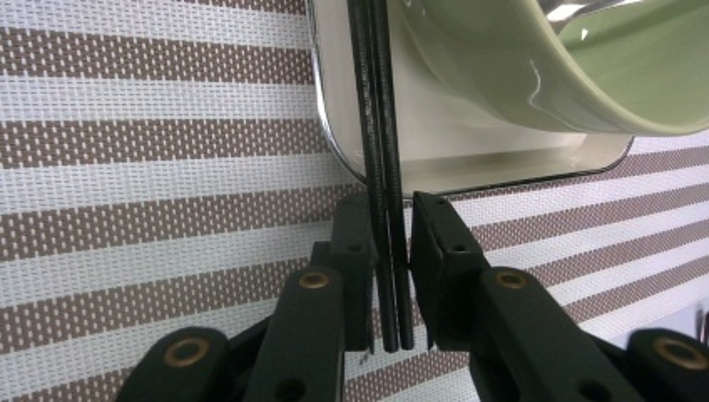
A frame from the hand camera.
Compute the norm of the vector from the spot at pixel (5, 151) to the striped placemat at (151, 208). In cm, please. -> roughly 3.4 centimeters
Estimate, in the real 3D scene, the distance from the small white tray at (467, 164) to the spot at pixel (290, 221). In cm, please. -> ~7.2 centimeters
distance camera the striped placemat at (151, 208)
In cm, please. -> It's roughly 10.1 centimeters from the lens.
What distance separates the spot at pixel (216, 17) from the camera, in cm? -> 10.8 centimeters or so.
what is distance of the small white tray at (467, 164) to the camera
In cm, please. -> Close to 14.1 centimeters.
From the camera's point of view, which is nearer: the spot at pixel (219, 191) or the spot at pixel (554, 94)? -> The spot at pixel (554, 94) is nearer.
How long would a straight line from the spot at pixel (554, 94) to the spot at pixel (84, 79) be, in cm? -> About 11.8 centimeters, straight-line.
